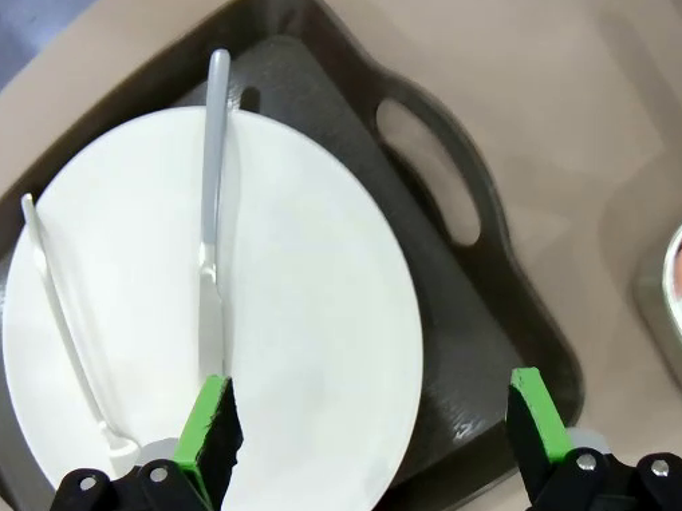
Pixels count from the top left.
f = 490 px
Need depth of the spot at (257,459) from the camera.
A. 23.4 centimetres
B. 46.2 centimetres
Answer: A. 23.4 centimetres
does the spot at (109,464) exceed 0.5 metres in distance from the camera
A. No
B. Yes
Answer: A. No
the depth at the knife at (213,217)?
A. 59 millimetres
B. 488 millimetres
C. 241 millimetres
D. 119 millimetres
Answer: C. 241 millimetres
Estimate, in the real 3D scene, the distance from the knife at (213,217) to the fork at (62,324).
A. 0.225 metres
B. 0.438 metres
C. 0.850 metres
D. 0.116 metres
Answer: D. 0.116 metres
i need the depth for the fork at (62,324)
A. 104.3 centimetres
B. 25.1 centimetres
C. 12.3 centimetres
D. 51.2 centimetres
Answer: B. 25.1 centimetres
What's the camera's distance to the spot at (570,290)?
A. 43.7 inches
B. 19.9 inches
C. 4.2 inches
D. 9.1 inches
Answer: D. 9.1 inches
